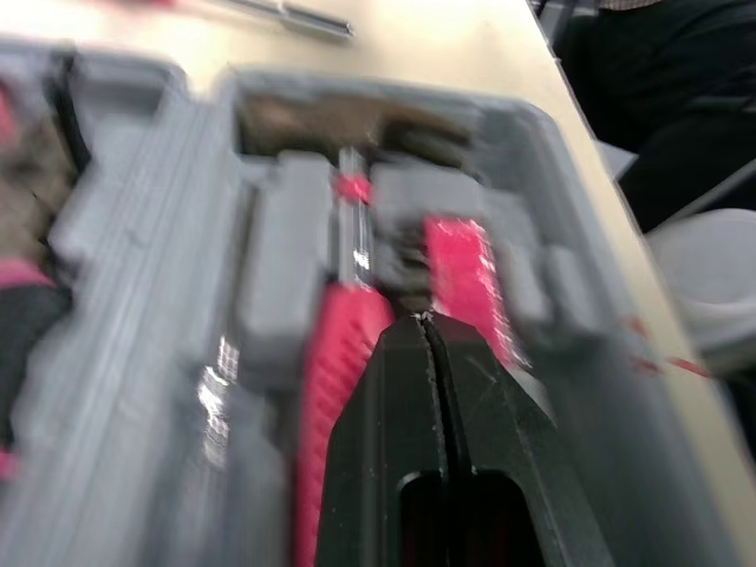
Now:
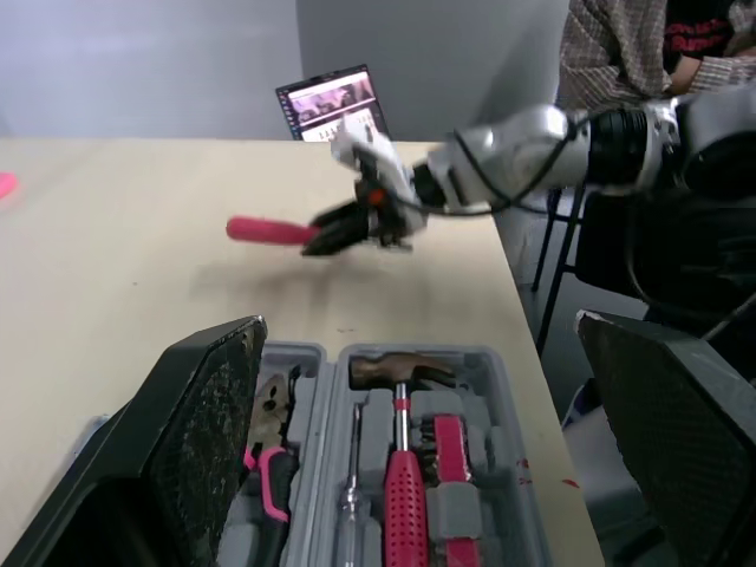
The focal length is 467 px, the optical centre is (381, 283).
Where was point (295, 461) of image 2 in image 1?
[62, 297]
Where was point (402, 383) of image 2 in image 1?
[352, 147]
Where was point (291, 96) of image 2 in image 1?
out of view
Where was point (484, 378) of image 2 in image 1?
[518, 162]
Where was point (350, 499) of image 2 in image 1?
[207, 399]
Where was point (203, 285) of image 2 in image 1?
out of view
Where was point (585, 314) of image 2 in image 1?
on the gripper
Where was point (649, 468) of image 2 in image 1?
on the gripper
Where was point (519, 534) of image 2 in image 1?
[630, 486]
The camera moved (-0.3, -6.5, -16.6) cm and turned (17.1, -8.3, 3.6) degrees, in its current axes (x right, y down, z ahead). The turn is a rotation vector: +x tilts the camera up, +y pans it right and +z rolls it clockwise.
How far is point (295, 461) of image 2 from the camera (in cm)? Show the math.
In image 1: (62, 297)
Lens distortion: small
Without the rotation = (62, 297) rotated by (-17.1, 8.3, -3.6) degrees = (144, 453)
Parallax in x = 144 - 295 = -151 px
Pixels from centre = 144 - 381 = -237 px
Depth = (focal length * move right - pixels from centre * move ahead) / parallax = (467 * (-0.3) - (-237) * (-16.6)) / (-151) = (-140.1 - 3934.2) / (-151) = -4074.3 / (-151) = 27.0 cm
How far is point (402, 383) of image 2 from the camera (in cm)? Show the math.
In image 1: (352, 147)
Lens distortion: small
Without the rotation = (352, 147) rotated by (-17.1, 8.3, -3.6) degrees = (416, 290)
Parallax in y = 290 - 383 = -93 px
Pixels from centre = 290 - 283 = 7 px
Depth = (focal length * move down - pixels from centre * move ahead) / parallax = (467 * (-6.5) - 7 * (-16.6)) / (-93) = (-3035.5 - (-116.2)) / (-93) = -2919.3 / (-93) = 31.4 cm
